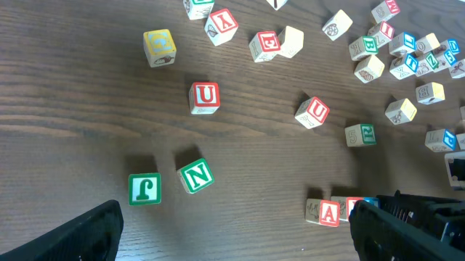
Operator: To stack the green block at (196, 175) on top of the red-edged block at (330, 207), which way across the picture must the green block at (196, 175) be moved, left or right?
Robot: right
Operator: Between the green block at (196, 175) and the red-edged block at (330, 207), which would min() with key set to pixel x return, the green block at (196, 175) or the red-edged block at (330, 207)?
Robot: the green block
